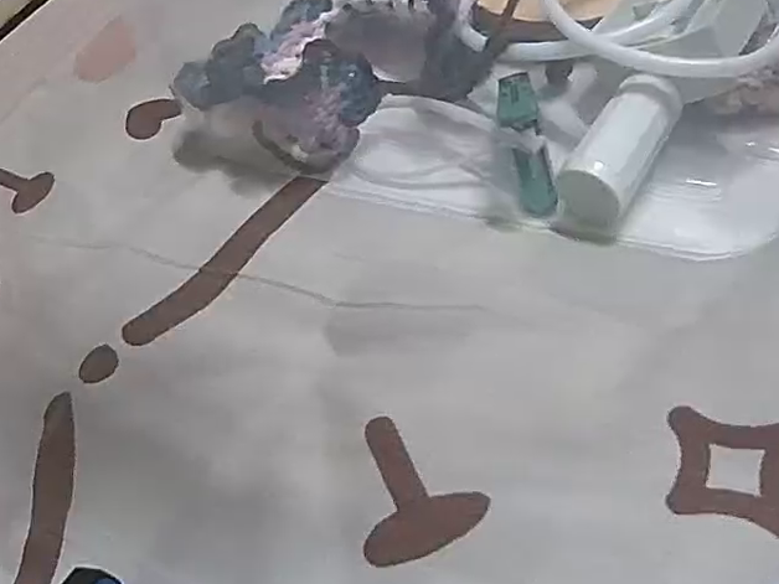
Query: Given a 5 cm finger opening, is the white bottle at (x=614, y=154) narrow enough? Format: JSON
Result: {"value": true}
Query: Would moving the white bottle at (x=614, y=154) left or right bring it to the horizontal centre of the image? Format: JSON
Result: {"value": "left"}
